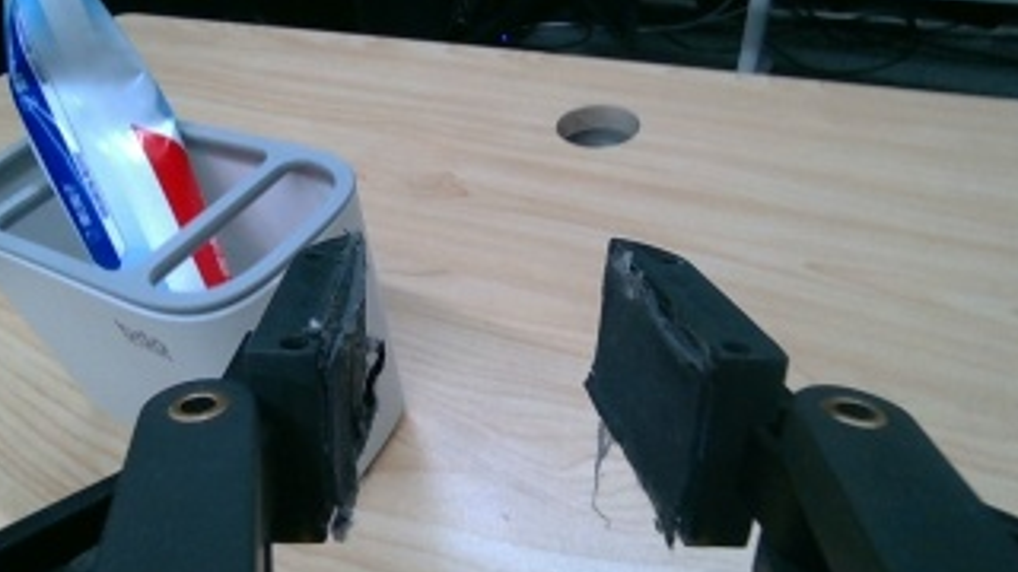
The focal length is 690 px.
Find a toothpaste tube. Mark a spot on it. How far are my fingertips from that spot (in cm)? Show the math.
Where the fingertips would meet: pixel (483, 310), depth ≈ 11.2 cm
Toothpaste tube: pixel (93, 109), depth ≈ 23.1 cm
Forward = object depth - fingertip depth = 23.1 - 11.2 = 11.9 cm
Right of the fingertips ≈ -12.1 cm
Down from the fingertips ≈ -6.0 cm
Straight-line distance = √(forward² + right² + down²) = √(11.9² + (-12.1)² + (-6.0)²) = 18.0 cm
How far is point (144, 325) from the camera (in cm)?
19.0
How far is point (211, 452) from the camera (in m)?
0.063
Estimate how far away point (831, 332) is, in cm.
28.0
